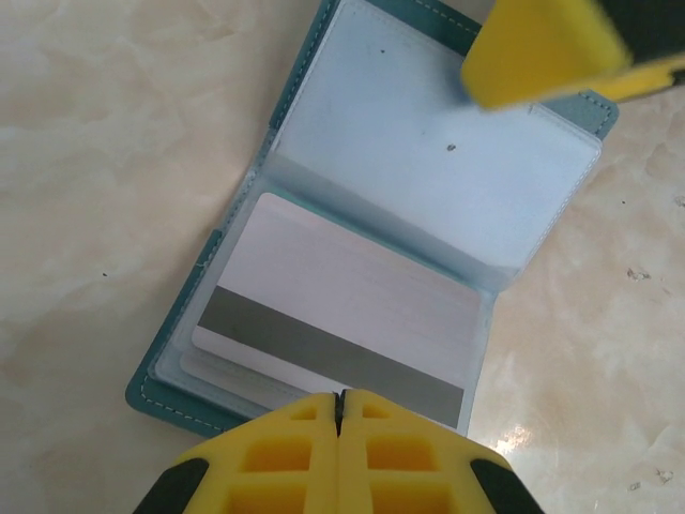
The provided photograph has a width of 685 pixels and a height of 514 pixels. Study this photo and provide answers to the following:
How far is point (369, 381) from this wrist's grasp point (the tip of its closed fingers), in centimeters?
3.6

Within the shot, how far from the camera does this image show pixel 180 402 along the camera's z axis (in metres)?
0.12

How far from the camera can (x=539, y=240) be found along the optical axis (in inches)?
5.72

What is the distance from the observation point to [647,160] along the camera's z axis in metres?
0.20

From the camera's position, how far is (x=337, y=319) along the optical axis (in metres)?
0.13

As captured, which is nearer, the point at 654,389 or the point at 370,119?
the point at 370,119

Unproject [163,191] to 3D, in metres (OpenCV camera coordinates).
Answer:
(-0.058, -0.023, 0.141)

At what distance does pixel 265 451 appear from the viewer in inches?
2.81

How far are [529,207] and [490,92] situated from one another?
0.147 ft

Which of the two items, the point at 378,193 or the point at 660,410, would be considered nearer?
the point at 378,193

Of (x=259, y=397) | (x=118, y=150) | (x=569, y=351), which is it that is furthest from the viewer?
(x=569, y=351)

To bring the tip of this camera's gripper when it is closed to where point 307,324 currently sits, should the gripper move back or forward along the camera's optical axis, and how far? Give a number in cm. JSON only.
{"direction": "forward", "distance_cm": 3.3}

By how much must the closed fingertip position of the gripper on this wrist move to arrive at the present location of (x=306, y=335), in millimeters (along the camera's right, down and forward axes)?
(-9, -12, 32)

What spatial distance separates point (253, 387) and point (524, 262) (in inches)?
3.95

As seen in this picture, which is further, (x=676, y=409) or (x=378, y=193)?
(x=676, y=409)

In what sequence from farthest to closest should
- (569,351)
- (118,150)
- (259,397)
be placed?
1. (569,351)
2. (118,150)
3. (259,397)

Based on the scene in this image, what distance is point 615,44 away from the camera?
0.09 meters

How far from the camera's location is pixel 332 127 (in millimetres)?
133

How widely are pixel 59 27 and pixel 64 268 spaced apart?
0.09 m

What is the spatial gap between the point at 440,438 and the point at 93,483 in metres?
0.10

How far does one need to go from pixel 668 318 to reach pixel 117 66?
0.24 m

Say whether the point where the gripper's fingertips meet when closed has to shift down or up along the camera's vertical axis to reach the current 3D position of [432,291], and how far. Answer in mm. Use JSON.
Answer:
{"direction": "up", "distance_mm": 24}

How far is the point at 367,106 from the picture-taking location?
13.4cm

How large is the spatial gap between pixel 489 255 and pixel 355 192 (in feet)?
0.17

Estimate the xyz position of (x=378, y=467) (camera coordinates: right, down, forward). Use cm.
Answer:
(0.7, 3.6, 7.2)

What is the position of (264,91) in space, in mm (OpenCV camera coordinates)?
(-27, -64, 158)

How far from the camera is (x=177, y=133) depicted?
14.7 cm
